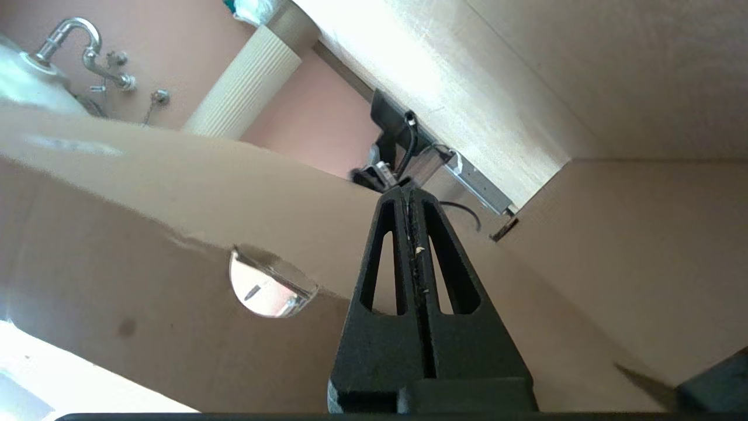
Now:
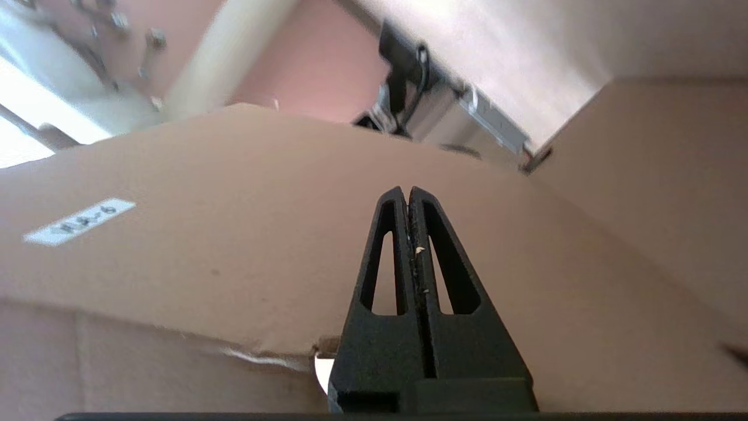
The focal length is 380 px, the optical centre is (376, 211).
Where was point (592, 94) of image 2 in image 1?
[557, 170]
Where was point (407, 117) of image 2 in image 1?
[396, 177]
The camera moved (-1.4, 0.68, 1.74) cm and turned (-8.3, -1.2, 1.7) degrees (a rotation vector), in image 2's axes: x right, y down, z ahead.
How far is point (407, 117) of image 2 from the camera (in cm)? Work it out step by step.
Same point in image 1: (396, 177)
Lens distortion: small
With the camera's turn undone = (396, 177) rotated by (8.3, 1.2, -1.7) degrees = (403, 120)
Parallax in x = 403 − 407 = -4 px, too small to triangulate
Estimated depth ≈ 138.9 cm
